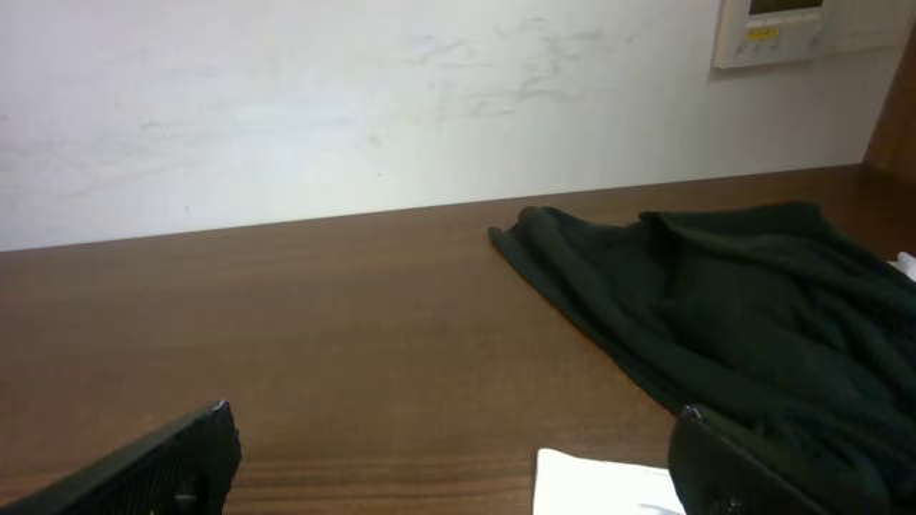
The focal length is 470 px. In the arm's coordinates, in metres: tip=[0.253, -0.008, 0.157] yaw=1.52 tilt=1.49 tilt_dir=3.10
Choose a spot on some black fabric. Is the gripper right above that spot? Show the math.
Black fabric: at (749, 315)
Where the gripper would land: below the picture
Error right in the picture ~ 0.183 m
Error up in the picture ~ 0.185 m
Picture right, in the arm's axes = (cos(yaw), sin(yaw)) = (cos(1.52), sin(1.52)) = (0.051, 0.999)
Picture up, in the arm's axes = (-sin(yaw), cos(yaw)) = (-0.999, 0.051)
Move = error right * picture right + error up * picture up = 0.183 * (0.051, 0.999) + 0.185 * (-0.999, 0.051) = (-0.175, 0.192) m
Target = tip + move = (0.253, -0.008) + (-0.175, 0.192) = (0.078, 0.184) m
Distance to move = sqrt((-0.175)**2 + 0.192**2) = 0.260 m
Lined up (within 0.02 m)? 0.260 >= 0.02, so no
